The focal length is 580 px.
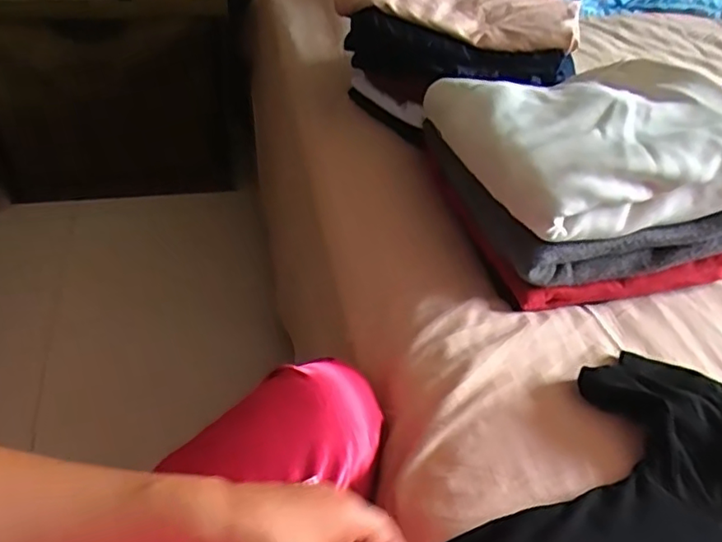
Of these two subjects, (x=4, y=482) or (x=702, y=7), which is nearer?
(x=4, y=482)

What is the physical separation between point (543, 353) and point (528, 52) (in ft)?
1.25

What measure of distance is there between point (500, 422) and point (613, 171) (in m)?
0.23

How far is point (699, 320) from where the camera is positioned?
0.60 metres

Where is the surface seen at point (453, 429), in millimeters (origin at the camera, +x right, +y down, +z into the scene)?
(76, 133, 491)

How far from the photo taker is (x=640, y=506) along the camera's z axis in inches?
17.25

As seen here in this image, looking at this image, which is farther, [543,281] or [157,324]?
[157,324]

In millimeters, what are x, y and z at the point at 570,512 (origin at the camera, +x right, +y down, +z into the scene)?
(151, 176, 431)

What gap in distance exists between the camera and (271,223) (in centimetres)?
167.5

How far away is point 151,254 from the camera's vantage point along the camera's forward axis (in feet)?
5.76

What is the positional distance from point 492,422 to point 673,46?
0.91 meters

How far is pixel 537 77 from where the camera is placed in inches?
27.23

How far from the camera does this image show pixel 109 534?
0.34 metres

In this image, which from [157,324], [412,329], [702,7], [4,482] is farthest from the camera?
[157,324]

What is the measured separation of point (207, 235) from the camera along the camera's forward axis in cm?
172.4

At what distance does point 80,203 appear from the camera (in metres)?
1.57

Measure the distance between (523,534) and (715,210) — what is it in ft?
1.18

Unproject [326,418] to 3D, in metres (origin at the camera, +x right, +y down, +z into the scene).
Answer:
(-0.029, 0.122, 0.477)

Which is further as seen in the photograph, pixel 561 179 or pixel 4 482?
pixel 561 179

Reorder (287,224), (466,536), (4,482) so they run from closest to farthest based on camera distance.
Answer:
(4,482) → (466,536) → (287,224)

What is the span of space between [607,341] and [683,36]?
0.82 metres

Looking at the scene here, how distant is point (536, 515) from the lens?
16.95 inches

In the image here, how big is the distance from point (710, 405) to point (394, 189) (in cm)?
61.4
